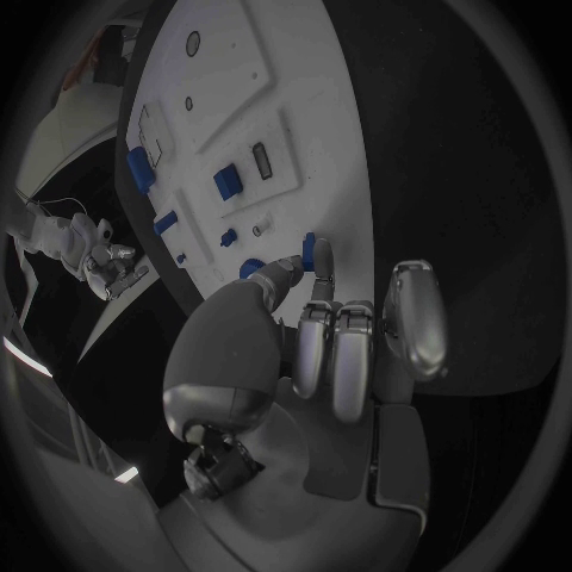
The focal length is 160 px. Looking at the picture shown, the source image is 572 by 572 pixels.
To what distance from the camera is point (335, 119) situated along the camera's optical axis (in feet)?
0.27

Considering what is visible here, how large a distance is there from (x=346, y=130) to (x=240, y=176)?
9.6 cm

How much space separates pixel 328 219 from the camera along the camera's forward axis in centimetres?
13.0

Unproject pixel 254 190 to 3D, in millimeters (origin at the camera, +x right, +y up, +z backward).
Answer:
(-31, 71, -135)

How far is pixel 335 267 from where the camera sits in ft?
0.51

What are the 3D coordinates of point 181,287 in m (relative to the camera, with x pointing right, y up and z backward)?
(-0.355, -0.001, -0.470)

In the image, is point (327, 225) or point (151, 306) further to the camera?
point (151, 306)

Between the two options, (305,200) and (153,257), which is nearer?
(305,200)

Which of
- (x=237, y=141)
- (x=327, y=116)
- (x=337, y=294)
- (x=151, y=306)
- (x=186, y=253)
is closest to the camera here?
(x=327, y=116)

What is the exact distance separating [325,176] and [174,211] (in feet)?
0.75

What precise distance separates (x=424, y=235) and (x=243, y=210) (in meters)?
0.17

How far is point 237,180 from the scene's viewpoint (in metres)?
0.13

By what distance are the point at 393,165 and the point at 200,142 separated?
0.569 ft

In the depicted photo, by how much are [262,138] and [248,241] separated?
10.3cm

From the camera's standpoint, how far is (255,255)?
7.90 inches

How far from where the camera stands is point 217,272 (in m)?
0.27

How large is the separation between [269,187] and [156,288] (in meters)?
1.53

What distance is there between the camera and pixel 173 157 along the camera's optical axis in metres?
0.16

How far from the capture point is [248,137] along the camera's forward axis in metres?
0.11

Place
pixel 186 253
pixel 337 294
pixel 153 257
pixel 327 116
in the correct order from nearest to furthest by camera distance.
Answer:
pixel 327 116 → pixel 337 294 → pixel 186 253 → pixel 153 257

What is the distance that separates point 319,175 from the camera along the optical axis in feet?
0.36

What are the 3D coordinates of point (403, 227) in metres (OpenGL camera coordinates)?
(0.088, 0.037, -0.104)

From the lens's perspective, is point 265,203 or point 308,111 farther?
point 265,203
